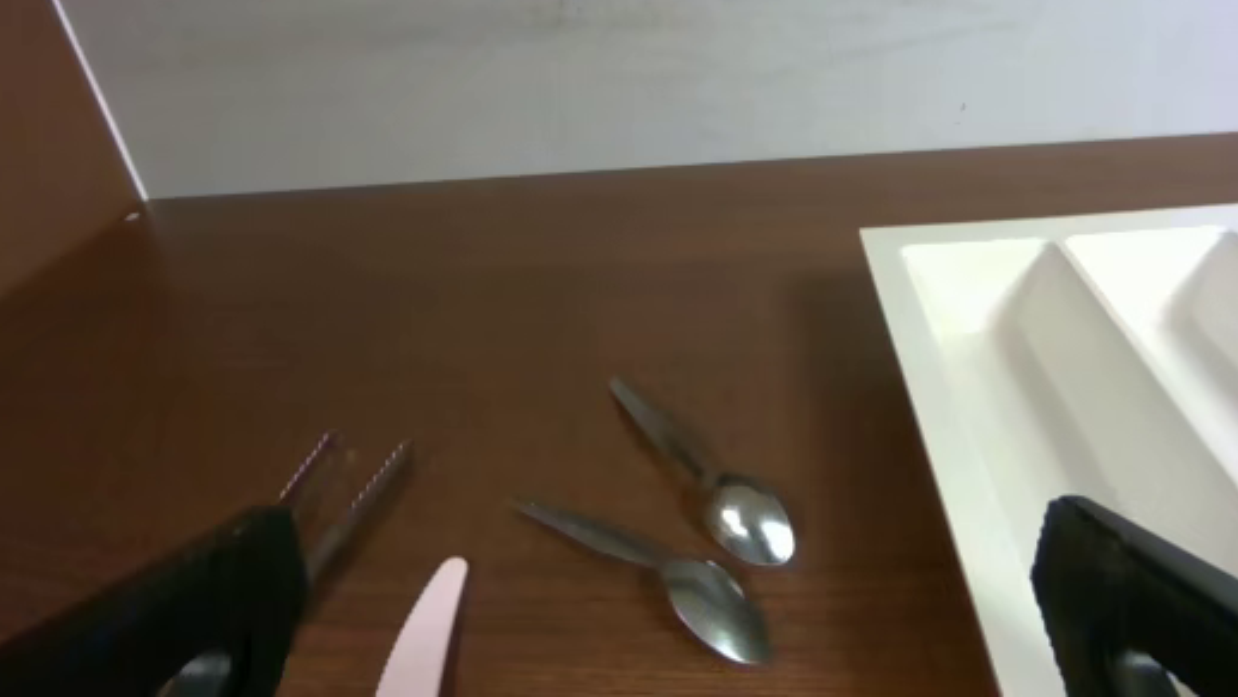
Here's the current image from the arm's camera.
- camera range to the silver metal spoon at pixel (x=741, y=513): 30 centimetres
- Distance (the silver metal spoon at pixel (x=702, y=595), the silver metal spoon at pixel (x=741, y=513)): 4 centimetres
